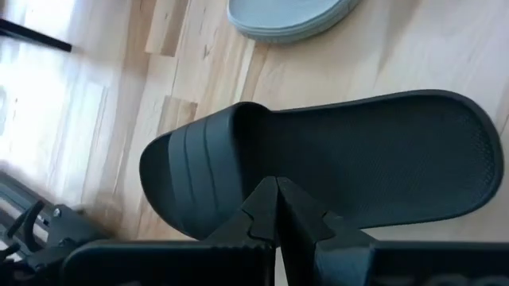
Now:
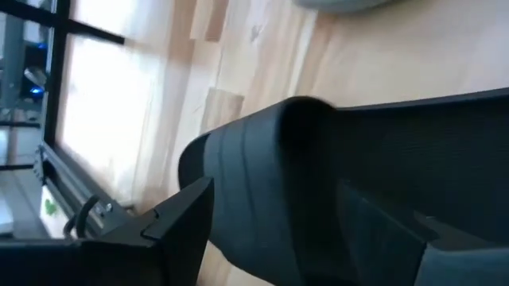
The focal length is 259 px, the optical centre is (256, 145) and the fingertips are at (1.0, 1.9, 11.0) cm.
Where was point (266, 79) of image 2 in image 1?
[216, 89]
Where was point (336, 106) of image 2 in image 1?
[272, 109]
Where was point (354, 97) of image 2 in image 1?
[283, 103]
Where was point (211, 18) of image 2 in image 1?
[166, 36]
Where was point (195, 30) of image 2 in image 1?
[150, 44]
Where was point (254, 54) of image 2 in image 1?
[205, 68]
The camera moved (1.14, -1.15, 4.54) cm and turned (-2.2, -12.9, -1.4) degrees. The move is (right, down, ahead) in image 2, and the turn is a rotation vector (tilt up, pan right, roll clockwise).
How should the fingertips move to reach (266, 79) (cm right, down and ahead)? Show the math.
In image 1: (216, 89)
Lens distortion: small
Corrected for the turn = (216, 89) rotated by (2.2, 12.9, 1.4) degrees = (276, 79)
Disparity in x = 276 − 266 = 10 px
Pixels from centre = 276 − 256 = 20 px
Depth = (focal length × move right − pixels from centre × move ahead) / disparity = (259 × 1.14 − 20 × 4.54) / 10 = (295.26 − 90.8) / 10 = 204.46 / 10 = 20.4 cm
Right of the camera = (x − centre x) × depth / focal length = (266 − 256) × 20.4 / 259 = 0.8 cm
Down from the camera = (y − centre y) × depth / focal length = (79 − 145) × 20.4 / 259 = -5.2 cm
Offset = (right, down, depth) − fingertips = (0.8, -5.2, 20.4) − (1.0, 1.9, 11.0) = (-0.2, -7.1, 9.4) cm
Between the fingers? no
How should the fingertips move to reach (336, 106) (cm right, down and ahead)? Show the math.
In image 1: (272, 109)
Lens distortion: small
Corrected for the turn = (272, 109) rotated by (2.2, 12.9, 1.4) degrees = (334, 98)
Disparity in y = 98 − 106 = -8 px, too small to triangulate
Depth by eye ≈ 16.3 cm
Right of the camera = (x − centre x) × depth / focal length = (336 − 256) × 16.3 / 259 = 5.0 cm
Down from the camera = (y − centre y) × depth / focal length = (106 − 145) × 16.3 / 259 = -2.5 cm
Offset = (right, down, depth) − fingertips = (5.0, -2.5, 16.3) − (1.0, 1.9, 11.0) = (4.0, -4.4, 5.3) cm
Between the fingers? no
